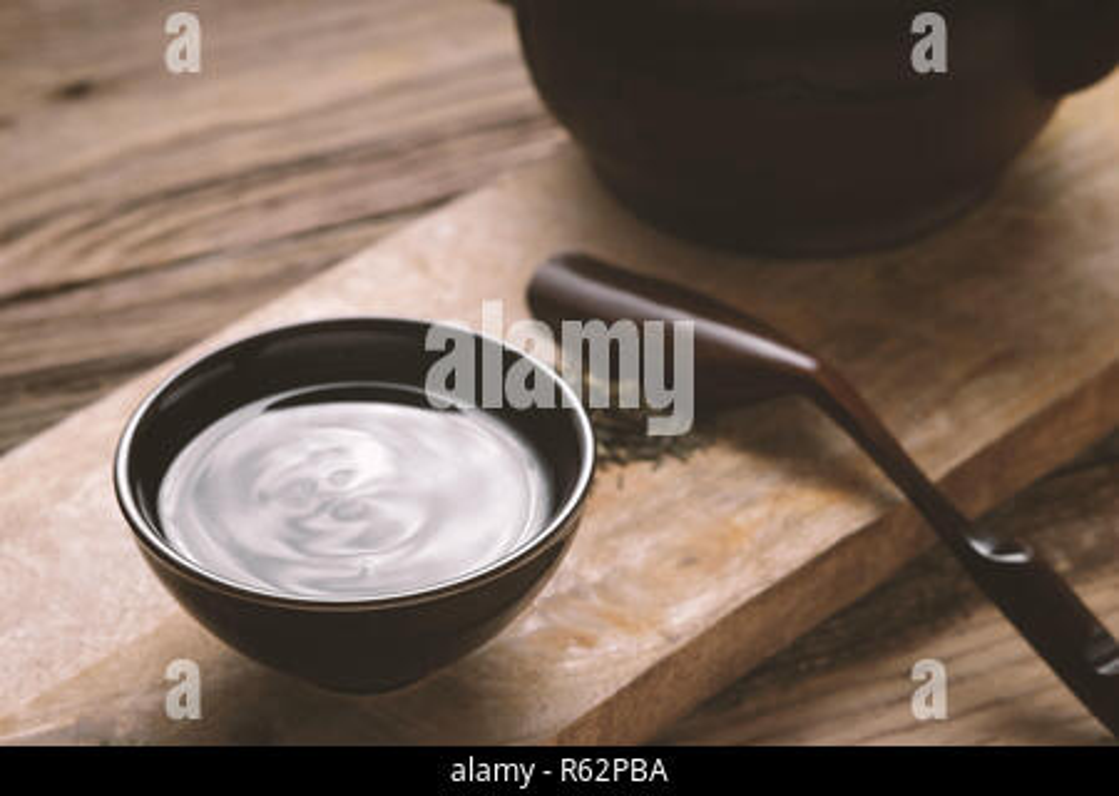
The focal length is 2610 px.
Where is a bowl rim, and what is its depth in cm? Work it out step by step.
Position in the image: (381, 600)
Opposite edges: (113, 481), (590, 481)
Span in the image = 590 - 113 = 477 px
Actual span ~ 8.4 cm
Depth = focal length * actual span / span in the image = 2610 * 8.4 / 477 = 46.0 cm
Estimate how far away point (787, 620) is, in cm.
53.5
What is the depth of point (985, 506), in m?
0.570
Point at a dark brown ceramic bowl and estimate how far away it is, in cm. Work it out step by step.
Position in the image: (344, 623)
Opposite edges: (120, 444), (548, 568)
Span in the image = sqrt((548 - 120)**2 + (568 - 444)**2) = 446 px
Actual span ~ 8.1 cm
Depth = focal length * actual span / span in the image = 2610 * 8.1 / 446 = 47.4 cm
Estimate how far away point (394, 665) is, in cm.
47.4
